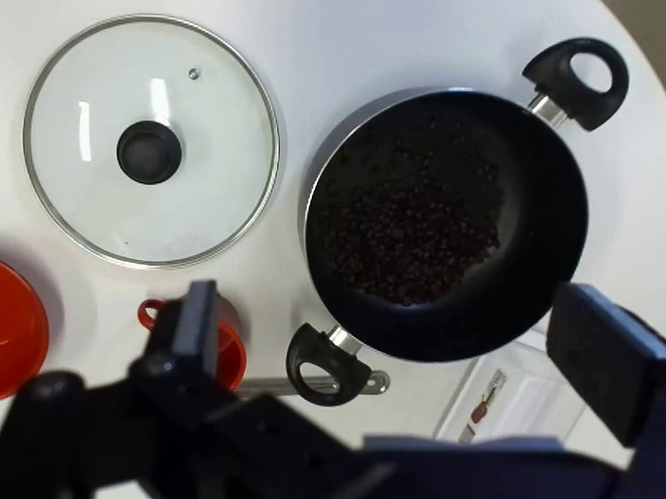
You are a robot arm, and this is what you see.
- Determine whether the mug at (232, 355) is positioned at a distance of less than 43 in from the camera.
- yes
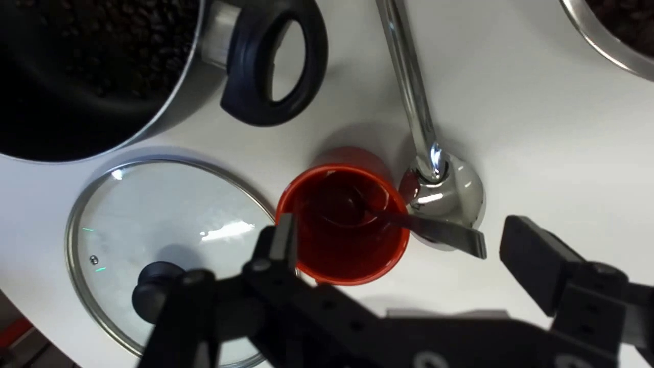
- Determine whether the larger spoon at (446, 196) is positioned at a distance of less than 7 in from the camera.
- no
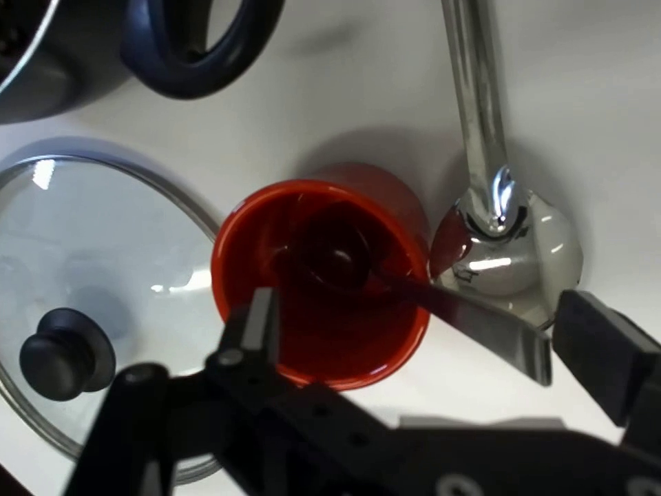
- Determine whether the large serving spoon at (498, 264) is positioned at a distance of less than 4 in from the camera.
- no
